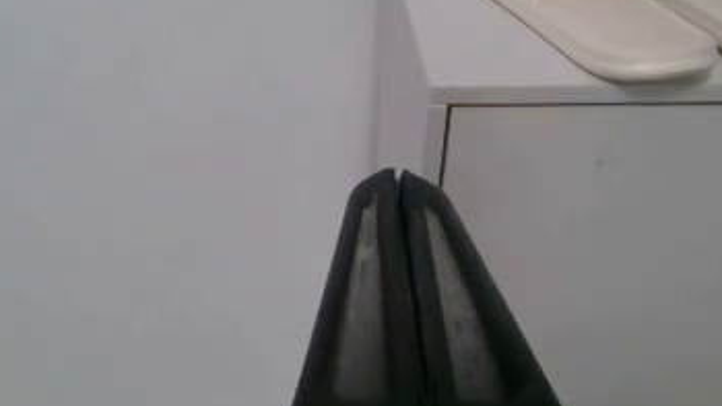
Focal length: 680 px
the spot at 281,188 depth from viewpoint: 76.0cm
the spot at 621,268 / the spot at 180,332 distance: 61.4cm
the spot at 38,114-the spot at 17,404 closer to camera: the spot at 38,114
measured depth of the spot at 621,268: 45.0cm
